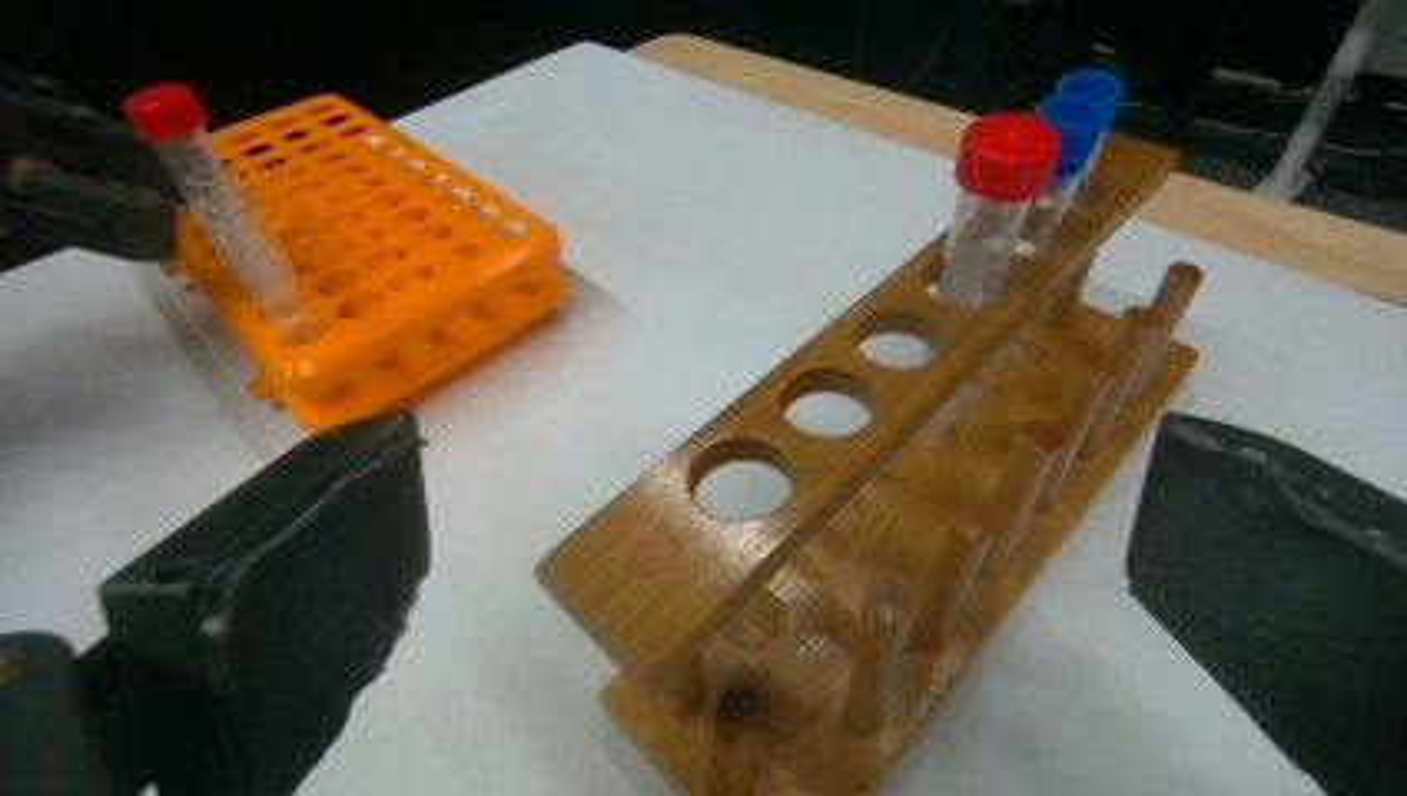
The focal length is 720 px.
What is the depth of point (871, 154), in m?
0.423
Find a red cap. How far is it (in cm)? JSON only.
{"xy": [1010, 154], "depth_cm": 15.5}
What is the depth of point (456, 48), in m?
1.067
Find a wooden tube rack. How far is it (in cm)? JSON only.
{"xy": [774, 621], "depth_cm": 20.7}
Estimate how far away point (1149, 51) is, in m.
1.559
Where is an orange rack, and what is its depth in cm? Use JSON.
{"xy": [423, 257], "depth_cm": 29.6}
